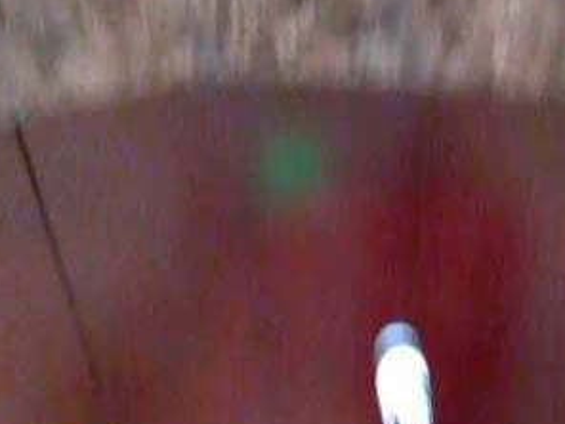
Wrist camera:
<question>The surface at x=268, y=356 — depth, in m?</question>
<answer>~0.581 meters</answer>
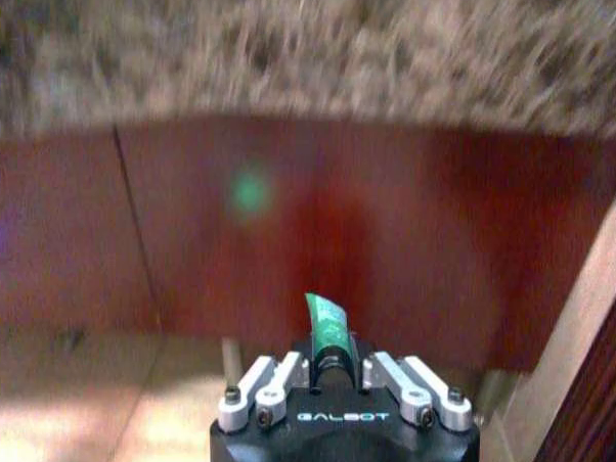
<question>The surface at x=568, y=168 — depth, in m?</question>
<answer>~0.474 meters</answer>
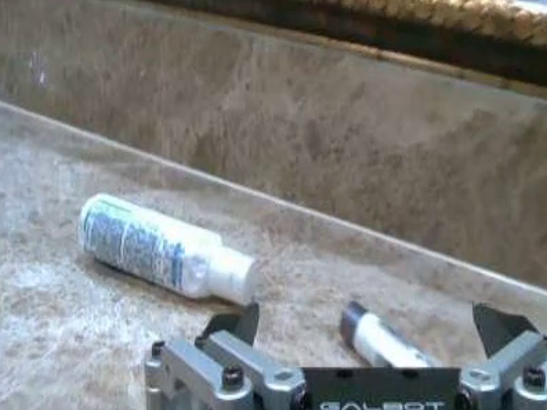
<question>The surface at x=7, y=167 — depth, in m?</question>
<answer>~0.497 meters</answer>
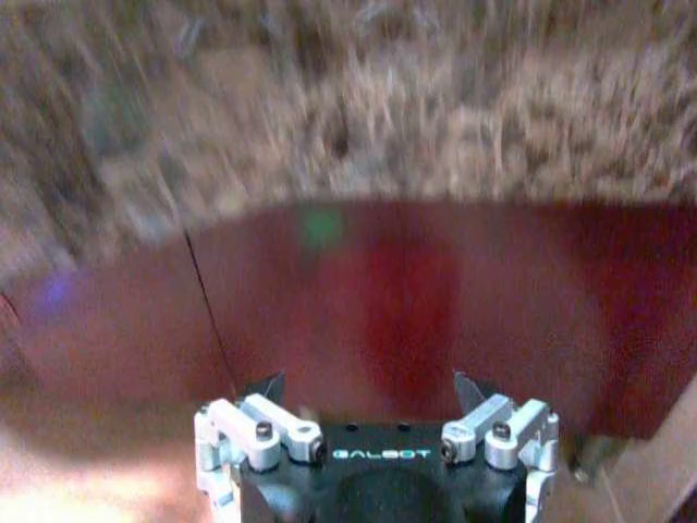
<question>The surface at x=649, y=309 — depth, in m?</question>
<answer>~0.461 meters</answer>
